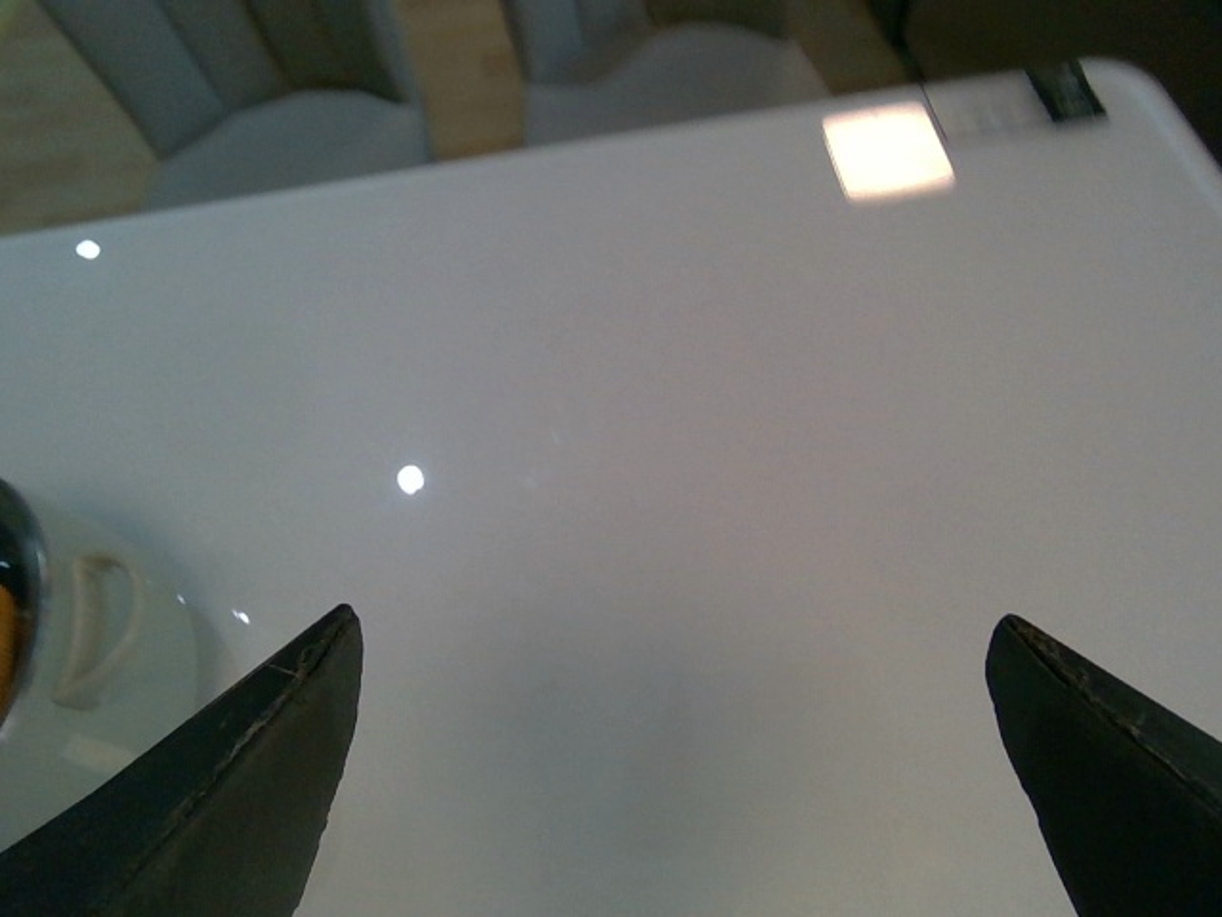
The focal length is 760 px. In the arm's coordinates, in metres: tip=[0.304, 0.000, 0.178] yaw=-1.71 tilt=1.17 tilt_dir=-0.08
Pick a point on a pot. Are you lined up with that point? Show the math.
Pot: at (88, 633)
Where the gripper would land if lowered vertically: below the picture
Gap right in the picture ≈ -0.281 m
Gap up in the picture ≈ 0.105 m
Picture right, in the arm's axes = (cos(yaw), sin(yaw)) = (cos(-1.71), sin(-1.71)) = (-0.139, -0.990)
Picture up, in the arm's axes = (-sin(yaw), cos(yaw)) = (0.990, -0.139)
Move = gap right · picture right + gap up · picture up = -0.281 · (-0.139, -0.990) + 0.105 · (0.990, -0.139) = (0.143, 0.264) m
Goal = tip + move = (0.304, 0.000) + (0.143, 0.264) = (0.447, 0.264) m
Distance to move = √(0.143² + 0.264²) = 0.300 m
Lined up (within 0.02 m)? 0.300 ≥ 0.02, so no
